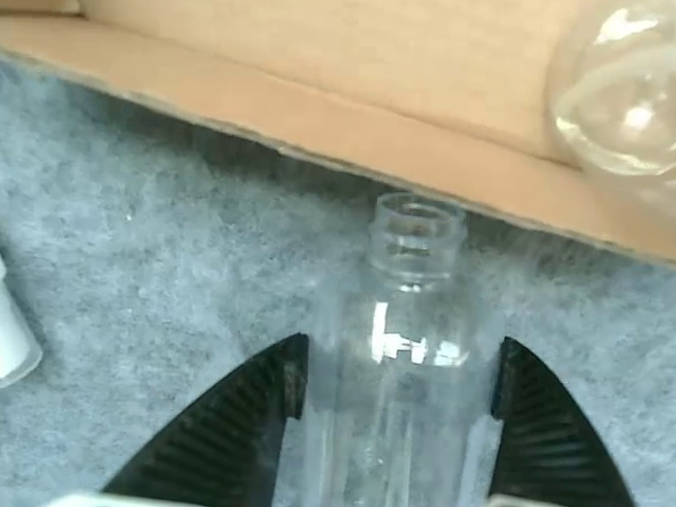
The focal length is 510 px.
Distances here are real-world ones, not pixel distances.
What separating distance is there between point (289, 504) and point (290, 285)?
0.077 meters

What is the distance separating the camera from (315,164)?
11.2cm

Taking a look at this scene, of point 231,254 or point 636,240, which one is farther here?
point 231,254

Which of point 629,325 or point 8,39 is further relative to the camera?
point 629,325

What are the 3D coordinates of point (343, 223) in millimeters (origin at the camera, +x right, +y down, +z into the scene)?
(1, -7, 118)

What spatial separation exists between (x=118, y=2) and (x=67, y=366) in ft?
0.306

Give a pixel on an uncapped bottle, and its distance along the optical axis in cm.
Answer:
(415, 325), 11.2 cm

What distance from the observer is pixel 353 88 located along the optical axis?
104mm

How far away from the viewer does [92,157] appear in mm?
114

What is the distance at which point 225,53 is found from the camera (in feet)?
0.335

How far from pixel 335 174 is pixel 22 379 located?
0.104m

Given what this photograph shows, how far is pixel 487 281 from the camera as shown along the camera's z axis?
12.2 centimetres

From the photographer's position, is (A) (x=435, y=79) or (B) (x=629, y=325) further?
(B) (x=629, y=325)

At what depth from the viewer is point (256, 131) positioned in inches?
2.72

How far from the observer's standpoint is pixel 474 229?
0.381 ft

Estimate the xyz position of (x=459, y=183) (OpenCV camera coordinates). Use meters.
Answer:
(0.018, -0.011, 0.077)

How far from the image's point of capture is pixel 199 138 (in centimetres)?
11.1

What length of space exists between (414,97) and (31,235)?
0.094 metres
